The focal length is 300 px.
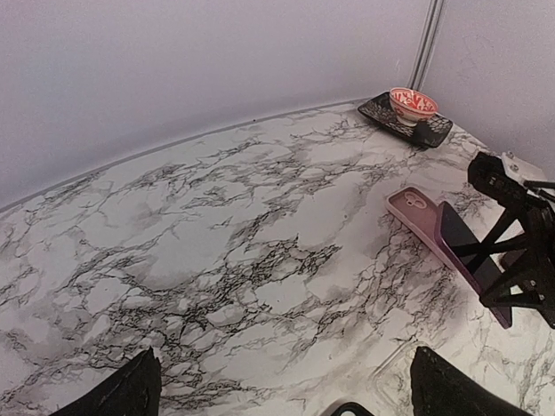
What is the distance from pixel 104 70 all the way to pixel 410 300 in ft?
1.780

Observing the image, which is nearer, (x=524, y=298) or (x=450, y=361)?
(x=524, y=298)

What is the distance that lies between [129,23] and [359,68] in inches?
20.97

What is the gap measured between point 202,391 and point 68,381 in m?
0.145

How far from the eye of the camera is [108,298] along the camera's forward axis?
0.968 ft

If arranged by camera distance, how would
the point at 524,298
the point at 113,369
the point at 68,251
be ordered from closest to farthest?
the point at 524,298, the point at 113,369, the point at 68,251

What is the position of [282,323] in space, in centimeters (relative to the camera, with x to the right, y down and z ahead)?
(0.5, 11.9, 29.5)

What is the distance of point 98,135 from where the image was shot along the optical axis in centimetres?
44.6

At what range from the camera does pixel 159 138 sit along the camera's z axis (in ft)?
1.707

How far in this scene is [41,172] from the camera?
0.414 m

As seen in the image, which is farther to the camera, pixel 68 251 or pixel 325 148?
pixel 325 148

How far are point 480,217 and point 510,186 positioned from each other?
304 mm

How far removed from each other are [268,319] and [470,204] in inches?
15.72

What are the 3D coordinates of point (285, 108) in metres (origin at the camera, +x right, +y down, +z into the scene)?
(0.018, -0.219, 0.639)

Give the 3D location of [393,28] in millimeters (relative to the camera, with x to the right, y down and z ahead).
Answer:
(295, -462, 639)

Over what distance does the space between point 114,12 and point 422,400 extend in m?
0.528

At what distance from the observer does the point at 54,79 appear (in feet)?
1.128

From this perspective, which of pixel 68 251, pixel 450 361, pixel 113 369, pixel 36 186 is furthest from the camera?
pixel 36 186

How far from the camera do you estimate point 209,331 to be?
28.3 centimetres

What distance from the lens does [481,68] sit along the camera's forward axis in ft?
2.021

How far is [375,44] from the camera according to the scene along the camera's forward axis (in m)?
0.644

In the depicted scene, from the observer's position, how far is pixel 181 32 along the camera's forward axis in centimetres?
41.8

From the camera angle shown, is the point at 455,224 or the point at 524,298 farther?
the point at 455,224
